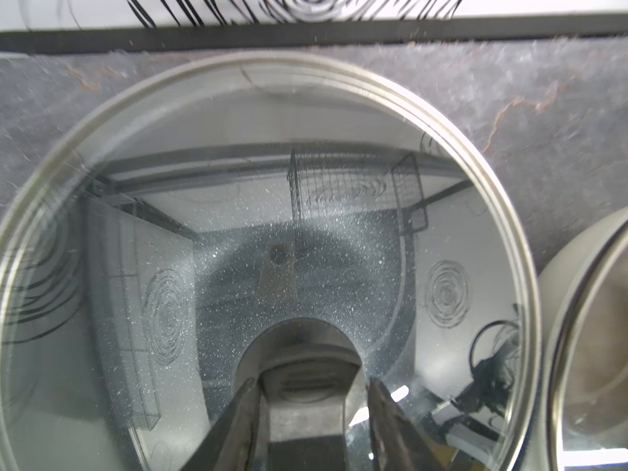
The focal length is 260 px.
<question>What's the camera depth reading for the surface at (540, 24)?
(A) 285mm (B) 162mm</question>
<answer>(A)</answer>
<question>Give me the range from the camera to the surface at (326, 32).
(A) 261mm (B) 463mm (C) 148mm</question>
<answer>(A)</answer>
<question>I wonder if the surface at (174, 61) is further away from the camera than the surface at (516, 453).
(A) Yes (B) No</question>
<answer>(A)</answer>
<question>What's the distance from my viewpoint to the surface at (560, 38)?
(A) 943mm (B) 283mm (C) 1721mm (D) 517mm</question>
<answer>(B)</answer>
